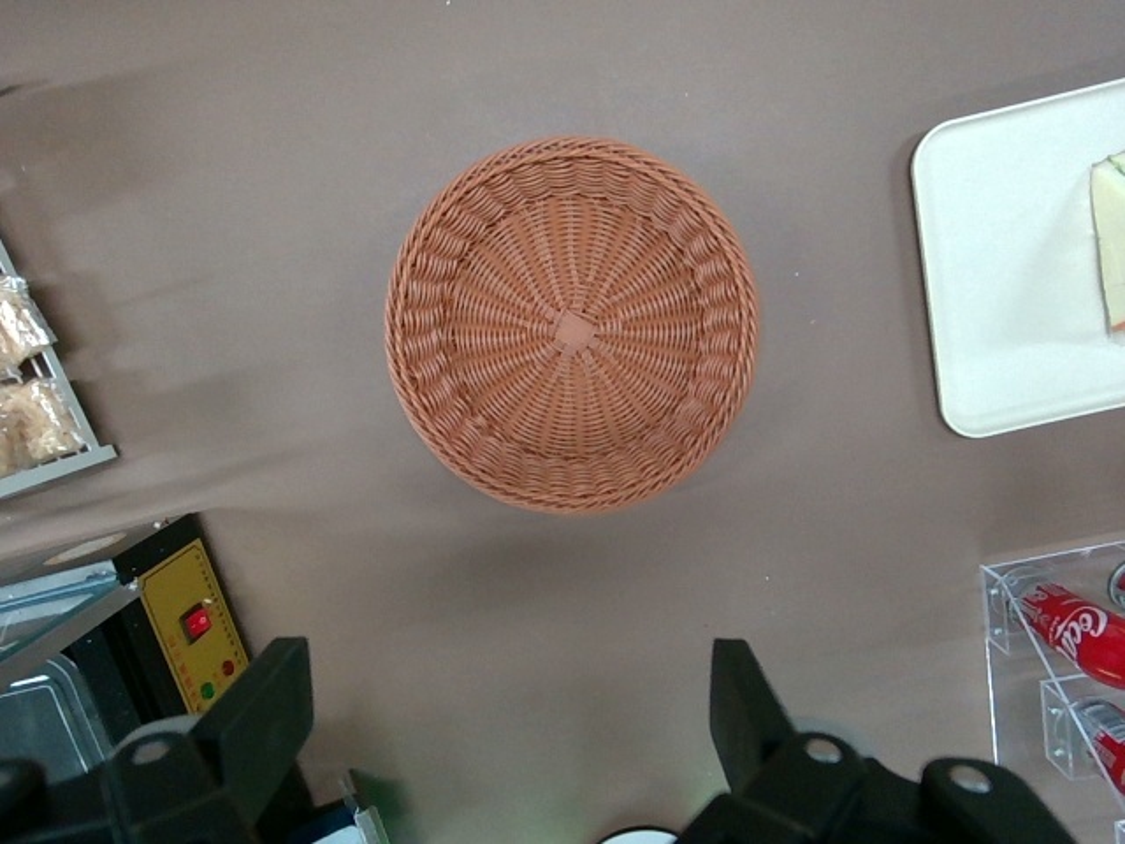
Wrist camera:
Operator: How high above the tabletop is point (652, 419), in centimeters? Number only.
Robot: 1.6
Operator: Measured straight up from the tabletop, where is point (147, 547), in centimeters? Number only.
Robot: 8.0
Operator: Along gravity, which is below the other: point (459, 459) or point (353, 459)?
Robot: point (353, 459)
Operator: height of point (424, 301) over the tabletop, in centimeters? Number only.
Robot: 3.4
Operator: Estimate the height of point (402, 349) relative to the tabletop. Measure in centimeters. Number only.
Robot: 5.5
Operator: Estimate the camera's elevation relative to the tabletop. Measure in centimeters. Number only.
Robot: 59.1
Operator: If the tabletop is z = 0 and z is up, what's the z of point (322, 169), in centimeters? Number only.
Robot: 0.0
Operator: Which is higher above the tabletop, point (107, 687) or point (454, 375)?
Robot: point (107, 687)
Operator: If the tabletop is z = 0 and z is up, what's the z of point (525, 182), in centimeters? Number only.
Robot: 3.5
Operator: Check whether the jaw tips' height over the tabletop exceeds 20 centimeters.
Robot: Yes.
